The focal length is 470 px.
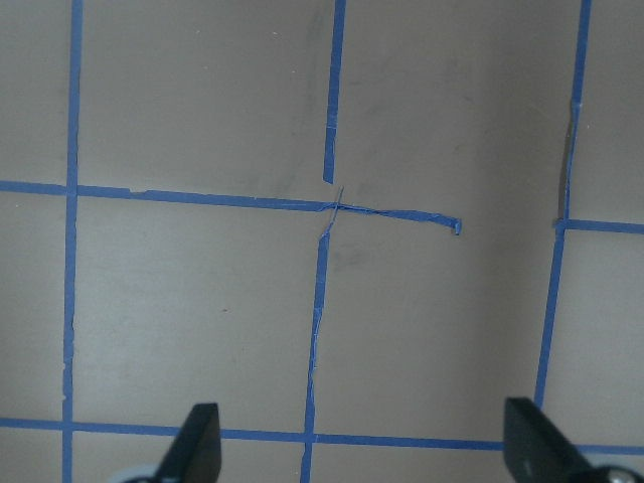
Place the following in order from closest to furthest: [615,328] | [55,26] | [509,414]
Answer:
1. [509,414]
2. [55,26]
3. [615,328]

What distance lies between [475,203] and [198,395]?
1.112 feet

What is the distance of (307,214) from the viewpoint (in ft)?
1.51

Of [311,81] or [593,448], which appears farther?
[593,448]

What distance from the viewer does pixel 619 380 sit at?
1.609ft

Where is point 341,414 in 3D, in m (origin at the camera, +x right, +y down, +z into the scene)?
(0.019, 0.176, 0.481)

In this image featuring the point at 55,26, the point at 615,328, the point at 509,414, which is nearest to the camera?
the point at 509,414

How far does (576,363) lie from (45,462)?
55.5 cm

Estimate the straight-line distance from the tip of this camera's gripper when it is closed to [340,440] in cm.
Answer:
35.6

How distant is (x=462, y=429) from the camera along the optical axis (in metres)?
0.49

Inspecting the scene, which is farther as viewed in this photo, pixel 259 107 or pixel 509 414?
pixel 259 107

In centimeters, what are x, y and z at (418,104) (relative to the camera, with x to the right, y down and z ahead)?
(9.2, -13.5, 45.4)

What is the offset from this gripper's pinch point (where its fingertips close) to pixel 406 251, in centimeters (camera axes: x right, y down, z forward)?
(7.1, -5.0, 30.8)

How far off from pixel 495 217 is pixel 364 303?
15.7cm

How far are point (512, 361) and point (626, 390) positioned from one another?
0.13 metres

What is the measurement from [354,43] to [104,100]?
244 mm

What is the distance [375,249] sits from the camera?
1.531 ft

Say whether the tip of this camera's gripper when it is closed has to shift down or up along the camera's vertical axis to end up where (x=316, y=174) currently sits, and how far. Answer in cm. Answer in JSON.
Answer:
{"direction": "up", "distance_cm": 12.5}

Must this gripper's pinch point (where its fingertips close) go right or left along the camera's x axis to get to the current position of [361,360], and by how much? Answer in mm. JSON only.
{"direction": "right", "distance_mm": 27}

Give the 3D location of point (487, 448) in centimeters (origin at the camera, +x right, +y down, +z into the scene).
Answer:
(17.3, 21.6, 49.2)

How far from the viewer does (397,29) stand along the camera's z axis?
447 millimetres

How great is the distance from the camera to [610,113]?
18.17 inches

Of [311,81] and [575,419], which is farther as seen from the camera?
[575,419]

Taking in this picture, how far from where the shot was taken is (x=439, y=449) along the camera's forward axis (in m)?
0.49

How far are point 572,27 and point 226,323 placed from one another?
446 millimetres

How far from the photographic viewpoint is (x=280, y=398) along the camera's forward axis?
0.48 meters

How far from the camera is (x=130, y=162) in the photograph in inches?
17.69
